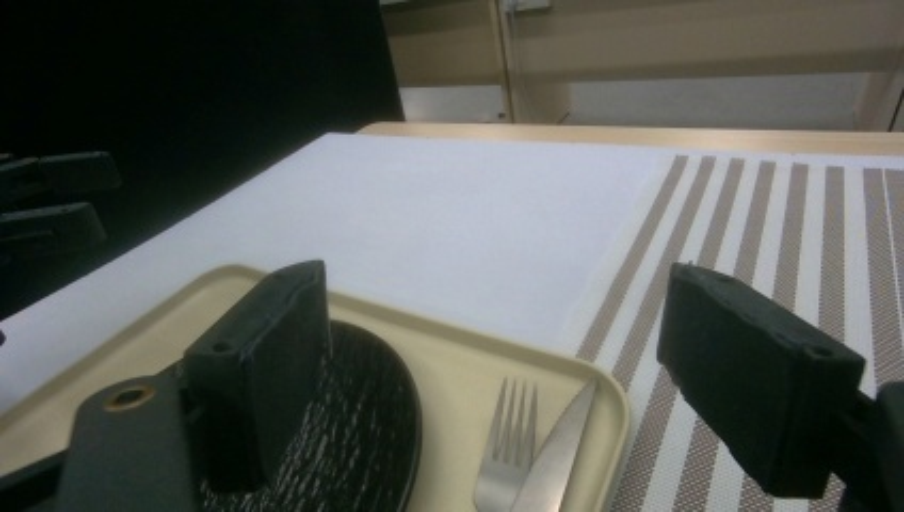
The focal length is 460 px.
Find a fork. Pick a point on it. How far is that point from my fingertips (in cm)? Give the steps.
Where the fingertips would meet: pixel (487, 291), depth: about 11.2 cm
Fork: pixel (506, 464), depth: about 22.5 cm
Ahead = object depth - fingertip depth = 22.5 - 11.2 = 11.3 cm
Right of the fingertips: about 1.8 cm
Down from the fingertips: about 9.2 cm
Straight-line distance = sqrt(ahead^2 + right^2 + down^2) = sqrt(11.3^2 + 1.8^2 + 9.2^2) = 14.7 cm
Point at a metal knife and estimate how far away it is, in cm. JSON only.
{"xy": [540, 485], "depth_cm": 21.3}
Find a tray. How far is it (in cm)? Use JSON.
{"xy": [459, 361], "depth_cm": 28.6}
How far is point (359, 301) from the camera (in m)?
0.34
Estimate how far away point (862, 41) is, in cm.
118.2
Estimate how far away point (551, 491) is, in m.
0.21
